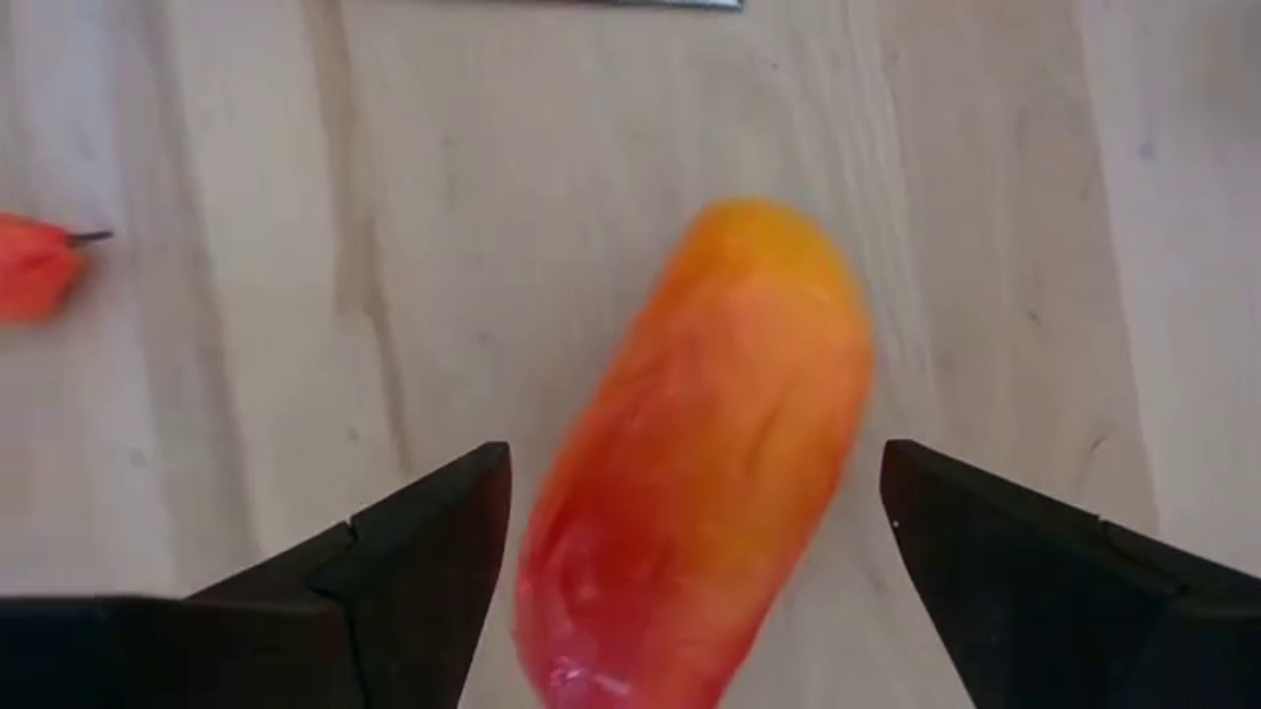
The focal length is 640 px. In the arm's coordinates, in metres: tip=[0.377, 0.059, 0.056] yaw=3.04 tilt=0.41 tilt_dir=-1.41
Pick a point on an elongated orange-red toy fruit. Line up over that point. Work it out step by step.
Elongated orange-red toy fruit: at (702, 453)
Where the gripper would land: (697, 460)
Error right in the image ≈ 0.001 m
Error up in the image ≈ 0.001 m
Image right, in the arm's axes = (cos(yaw), sin(yaw)) = (cos(3.04), sin(3.04)) = (-0.995, 0.101)
Image up, in the arm's axes = (-sin(yaw), cos(yaw)) = (-0.101, -0.995)
Move = error right × image right + error up × image up = 0.001 × (-0.995, 0.101) + 0.001 × (-0.101, -0.995) = (-0.001, -0.001) m
New position = tip + move = (0.377, 0.059) + (-0.001, -0.001) = (0.376, 0.058) m
Distance to move = √((-0.001)² + (-0.001)²) = 0.001 m
Lined up to begin with (within 0.02 m)? 0.001 < 0.02, so yes
